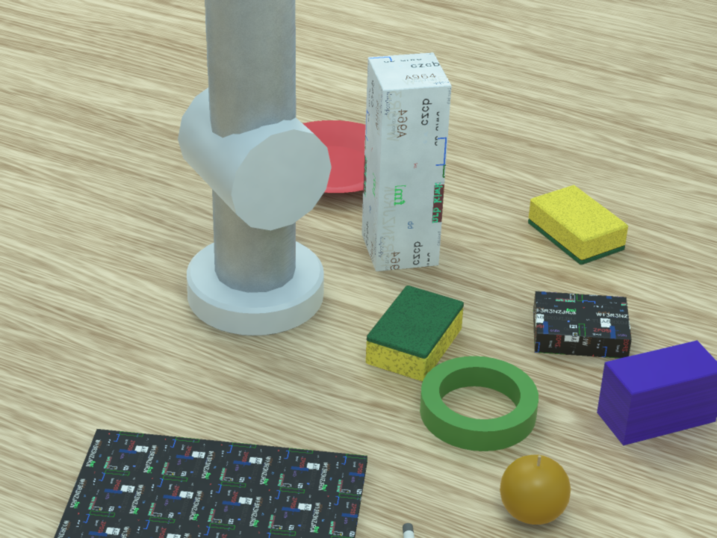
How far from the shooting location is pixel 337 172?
174.6cm

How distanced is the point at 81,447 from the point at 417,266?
0.430 metres

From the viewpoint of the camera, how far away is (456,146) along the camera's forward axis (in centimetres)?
181.1

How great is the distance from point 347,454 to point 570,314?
0.297 meters

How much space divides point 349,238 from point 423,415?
31.3cm

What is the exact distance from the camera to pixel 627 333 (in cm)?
147.0

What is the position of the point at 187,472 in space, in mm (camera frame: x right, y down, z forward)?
(-150, 179, 1313)

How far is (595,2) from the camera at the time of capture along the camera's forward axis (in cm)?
216.0

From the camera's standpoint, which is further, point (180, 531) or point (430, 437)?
point (430, 437)

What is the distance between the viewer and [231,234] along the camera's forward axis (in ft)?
4.785

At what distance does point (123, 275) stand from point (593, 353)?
1.622 feet

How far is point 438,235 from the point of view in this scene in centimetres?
157.8

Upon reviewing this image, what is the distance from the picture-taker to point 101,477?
130.4 cm

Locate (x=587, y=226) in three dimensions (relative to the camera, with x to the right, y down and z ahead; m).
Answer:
(0.247, -0.046, 1.613)

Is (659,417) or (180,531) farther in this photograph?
(659,417)

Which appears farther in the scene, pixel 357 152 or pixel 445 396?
pixel 357 152

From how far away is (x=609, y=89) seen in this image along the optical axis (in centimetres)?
194.3
